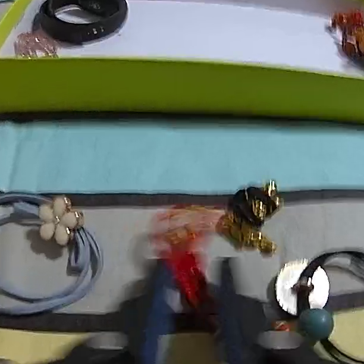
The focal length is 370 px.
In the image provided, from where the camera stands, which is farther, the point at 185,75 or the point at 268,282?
the point at 185,75

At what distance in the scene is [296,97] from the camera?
0.177 meters

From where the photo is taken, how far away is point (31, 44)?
20.1 cm

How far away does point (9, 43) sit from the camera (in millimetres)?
184

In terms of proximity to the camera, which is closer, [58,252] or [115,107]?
[58,252]

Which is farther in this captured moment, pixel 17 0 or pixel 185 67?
pixel 17 0

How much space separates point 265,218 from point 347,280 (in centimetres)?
4.3

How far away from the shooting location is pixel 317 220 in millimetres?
150

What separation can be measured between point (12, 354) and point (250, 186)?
0.110 metres

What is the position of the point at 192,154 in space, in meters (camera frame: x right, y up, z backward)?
(0.005, 0.012, -0.167)

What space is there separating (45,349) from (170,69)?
125mm

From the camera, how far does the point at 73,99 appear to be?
0.554 feet

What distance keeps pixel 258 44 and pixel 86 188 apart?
15.8 cm

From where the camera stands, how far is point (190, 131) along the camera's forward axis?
177 mm

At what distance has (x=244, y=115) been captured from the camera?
18.7cm

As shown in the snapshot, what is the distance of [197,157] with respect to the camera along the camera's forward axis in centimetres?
16.7

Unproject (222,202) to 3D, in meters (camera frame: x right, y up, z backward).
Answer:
(0.017, -0.009, -0.153)
